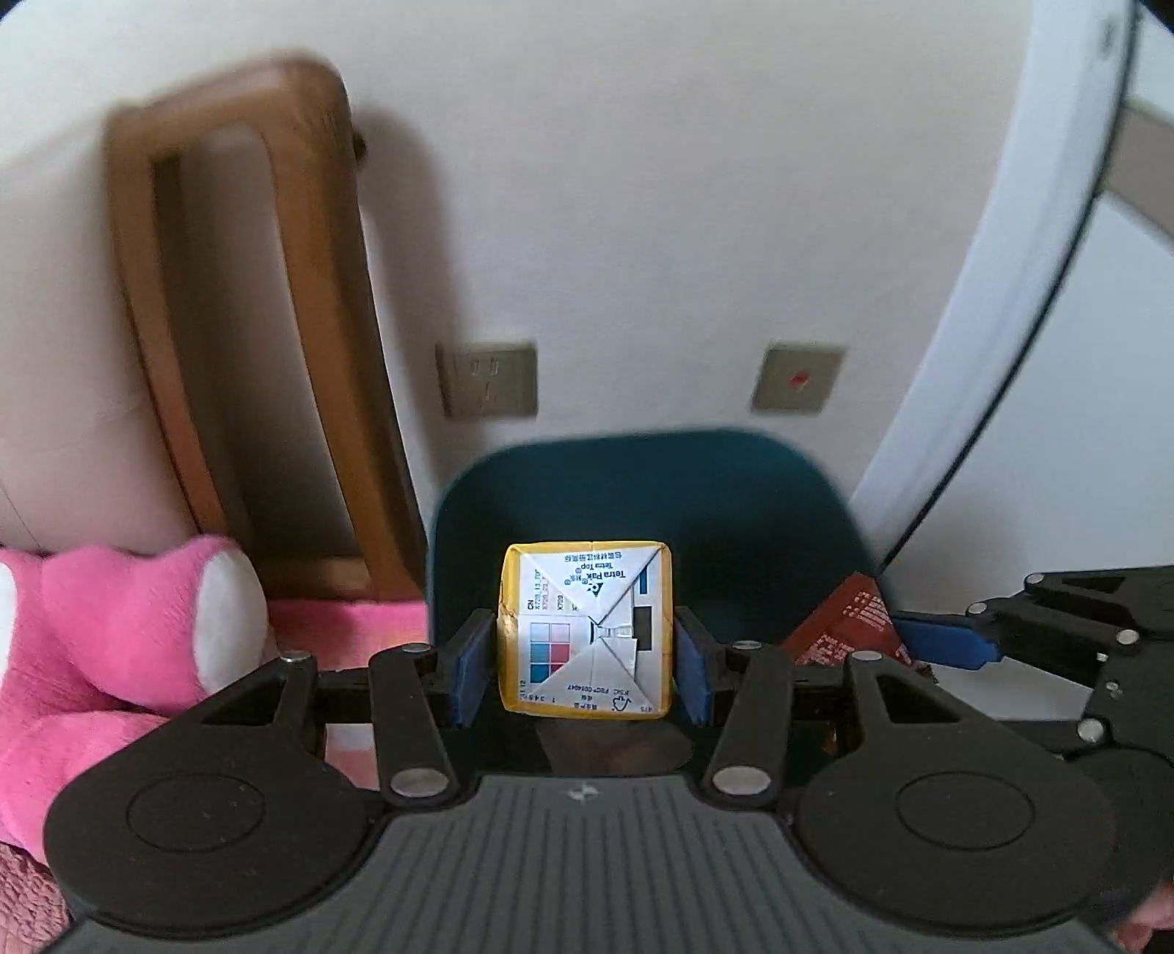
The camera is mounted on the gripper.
(1) Next: the bin or the small yellow drink carton, which is closer to the camera?
A. the bin
B. the small yellow drink carton
Solution: B
(2) Planning a pinch grasp on the small yellow drink carton: how wide is it?
A. 2.3 cm
B. 4.0 cm
Solution: B
(3) Compute the depth of the beige socket plate in camera coordinates.
A. 43.3 cm
B. 24.3 cm
C. 13.6 cm
D. 7.6 cm
Solution: A
(4) For the beige socket plate, is its width over 5 cm?
A. Yes
B. No
Solution: A
